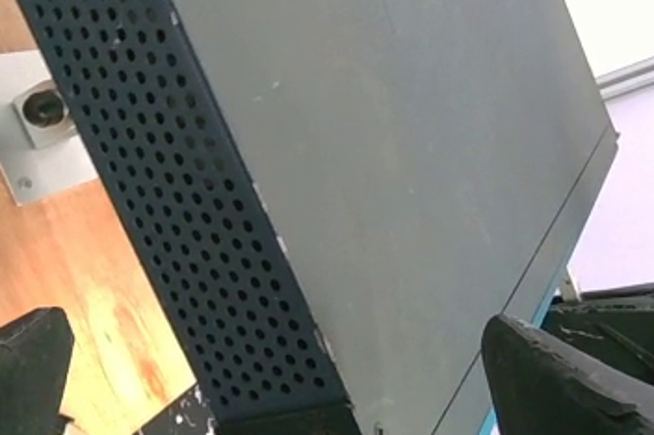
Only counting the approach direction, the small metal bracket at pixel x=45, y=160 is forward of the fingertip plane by 275 mm.
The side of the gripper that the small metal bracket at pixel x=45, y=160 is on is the left.
